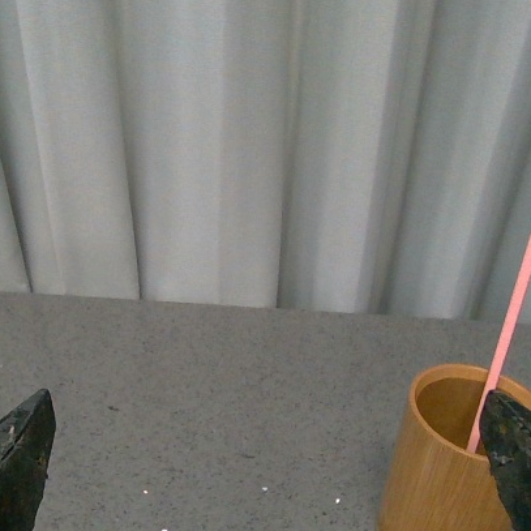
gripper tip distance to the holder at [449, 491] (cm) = 25.0
